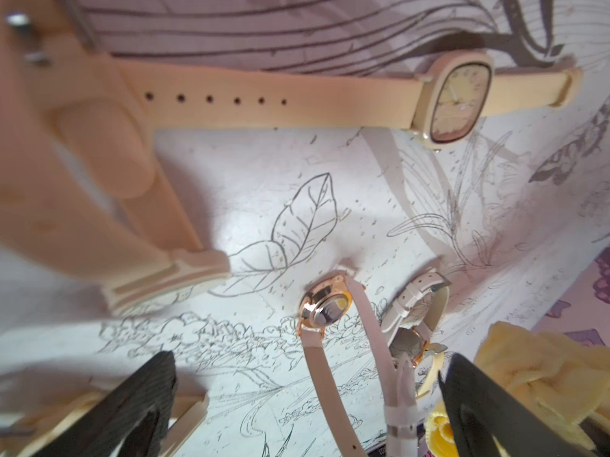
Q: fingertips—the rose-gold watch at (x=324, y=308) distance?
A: 42 mm
